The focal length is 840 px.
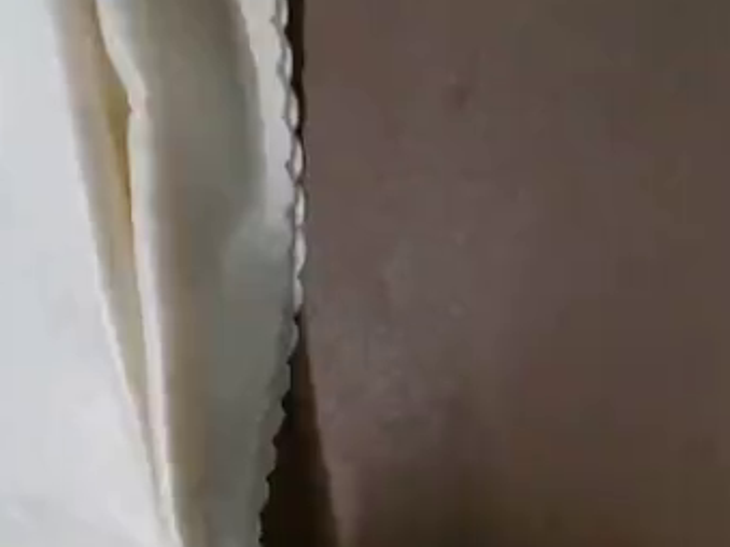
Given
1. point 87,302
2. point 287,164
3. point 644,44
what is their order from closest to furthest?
point 644,44 → point 287,164 → point 87,302

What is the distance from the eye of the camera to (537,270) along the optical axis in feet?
0.357

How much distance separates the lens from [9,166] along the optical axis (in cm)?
15.7

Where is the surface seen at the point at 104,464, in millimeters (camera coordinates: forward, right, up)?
(156, -51, -37)

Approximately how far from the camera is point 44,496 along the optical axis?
0.169 metres

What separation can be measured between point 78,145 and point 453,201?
0.218ft

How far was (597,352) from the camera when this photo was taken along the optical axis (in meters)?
0.107

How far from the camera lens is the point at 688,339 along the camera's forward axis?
102 mm

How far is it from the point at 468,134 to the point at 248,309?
1.66 inches

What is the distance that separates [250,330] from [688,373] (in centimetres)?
6.1

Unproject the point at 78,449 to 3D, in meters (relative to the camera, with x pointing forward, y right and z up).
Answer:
(0.160, -0.057, -0.035)

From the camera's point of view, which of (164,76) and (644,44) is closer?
(644,44)

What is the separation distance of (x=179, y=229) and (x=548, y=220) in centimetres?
5.4

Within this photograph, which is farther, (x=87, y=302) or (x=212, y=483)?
(x=87, y=302)

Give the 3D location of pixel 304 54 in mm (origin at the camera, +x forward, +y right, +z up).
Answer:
(119, -9, 31)

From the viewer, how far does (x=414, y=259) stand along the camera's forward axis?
117mm

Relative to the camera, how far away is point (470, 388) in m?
0.116

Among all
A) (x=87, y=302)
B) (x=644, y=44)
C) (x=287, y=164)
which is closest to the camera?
(x=644, y=44)

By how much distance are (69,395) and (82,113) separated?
5.7cm

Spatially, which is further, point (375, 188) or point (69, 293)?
point (69, 293)

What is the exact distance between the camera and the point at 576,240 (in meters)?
0.106

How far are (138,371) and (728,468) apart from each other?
0.297 feet

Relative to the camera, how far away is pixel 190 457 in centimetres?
12.6
